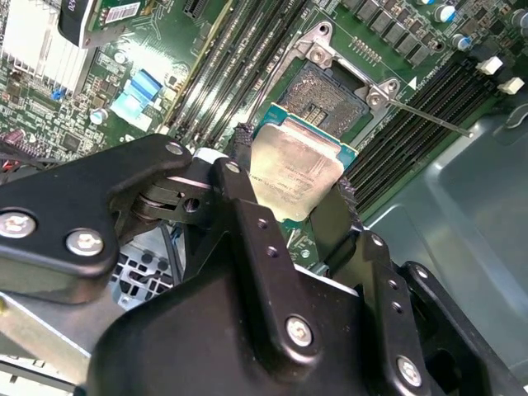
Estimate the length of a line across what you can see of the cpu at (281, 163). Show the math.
Real size ≈ 4.1 cm
Opposite edges: (251, 146), (327, 191)
Apparent size = sqrt((327 - 251)^2 + (191 - 146)^2) = 88 px
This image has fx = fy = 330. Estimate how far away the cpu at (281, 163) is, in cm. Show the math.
Distance = focal length * real size / apparent size = 330 * 4.1 / 88 = 15.4 cm
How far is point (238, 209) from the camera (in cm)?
8.7
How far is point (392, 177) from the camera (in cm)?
23.7
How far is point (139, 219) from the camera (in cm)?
9.8
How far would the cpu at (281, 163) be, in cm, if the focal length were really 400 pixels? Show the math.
Distance = focal length * real size / apparent size = 400 * 4.1 / 88 = 18.6 cm
